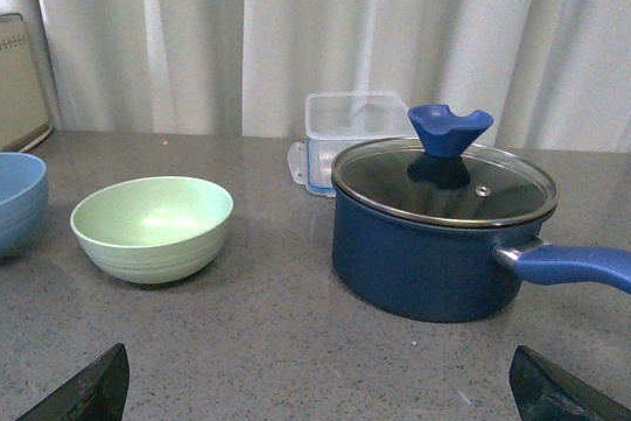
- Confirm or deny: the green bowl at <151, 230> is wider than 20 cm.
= No.
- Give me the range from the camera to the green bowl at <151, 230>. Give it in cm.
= 44
